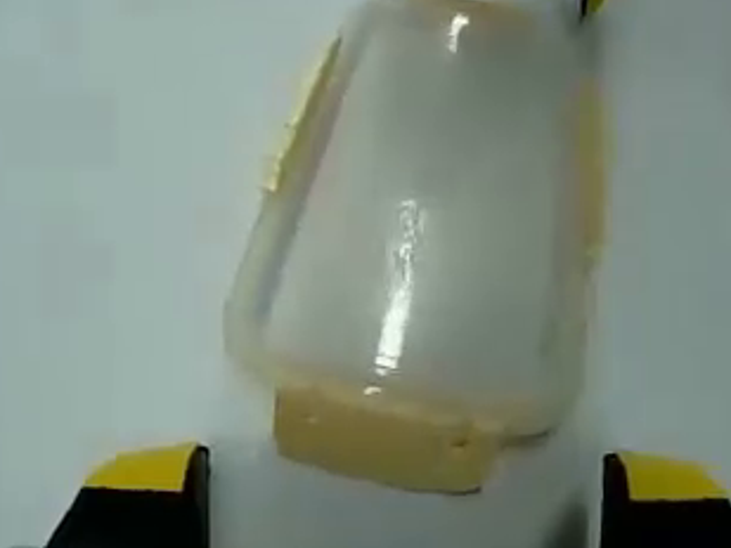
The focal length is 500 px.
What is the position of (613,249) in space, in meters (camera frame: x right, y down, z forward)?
(0.091, -0.008, 0.168)

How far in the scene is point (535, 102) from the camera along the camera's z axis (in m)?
0.20

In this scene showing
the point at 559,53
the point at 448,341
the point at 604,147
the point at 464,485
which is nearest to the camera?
the point at 464,485

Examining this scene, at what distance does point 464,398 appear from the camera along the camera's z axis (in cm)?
14.8

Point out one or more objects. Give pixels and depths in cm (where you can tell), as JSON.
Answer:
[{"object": "clear plastic container", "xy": [419, 206]}, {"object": "yellow latch", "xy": [382, 438], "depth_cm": 13.3}]

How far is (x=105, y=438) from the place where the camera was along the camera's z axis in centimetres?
14.4

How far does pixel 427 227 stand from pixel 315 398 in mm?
70

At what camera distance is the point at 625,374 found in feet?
0.49

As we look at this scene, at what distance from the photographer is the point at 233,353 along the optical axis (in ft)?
0.51

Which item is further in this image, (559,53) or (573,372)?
(559,53)

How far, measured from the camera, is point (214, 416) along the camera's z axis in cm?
14.8

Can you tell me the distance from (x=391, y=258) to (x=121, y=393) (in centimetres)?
10.3

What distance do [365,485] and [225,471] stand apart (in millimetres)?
42

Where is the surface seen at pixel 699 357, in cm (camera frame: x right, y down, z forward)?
(11.8, 3.3, 14.9)

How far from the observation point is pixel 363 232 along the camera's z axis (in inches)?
6.76

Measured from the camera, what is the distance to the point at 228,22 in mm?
220

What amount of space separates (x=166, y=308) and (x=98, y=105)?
112mm

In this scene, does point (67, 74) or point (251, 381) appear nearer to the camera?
point (251, 381)
